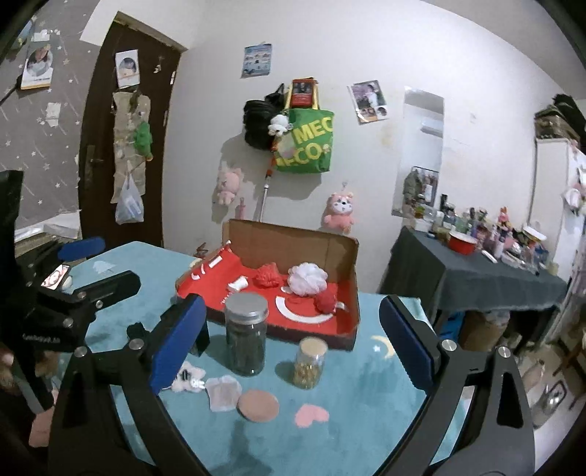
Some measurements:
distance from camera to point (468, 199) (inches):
46.0
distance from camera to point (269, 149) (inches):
50.1
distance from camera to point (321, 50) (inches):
43.9
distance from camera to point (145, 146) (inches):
47.6
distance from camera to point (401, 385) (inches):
10.6
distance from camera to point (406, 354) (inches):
3.0
